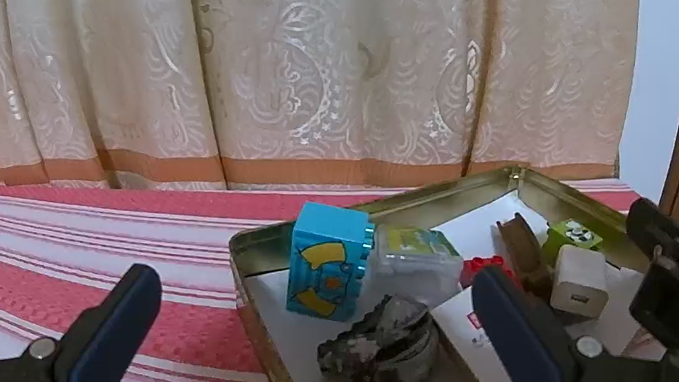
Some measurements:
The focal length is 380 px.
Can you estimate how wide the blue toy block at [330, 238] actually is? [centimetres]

4.2 cm

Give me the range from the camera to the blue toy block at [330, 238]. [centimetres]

19.3 cm

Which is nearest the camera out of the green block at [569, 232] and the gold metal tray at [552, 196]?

The green block

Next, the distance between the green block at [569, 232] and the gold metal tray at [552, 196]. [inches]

2.7 in

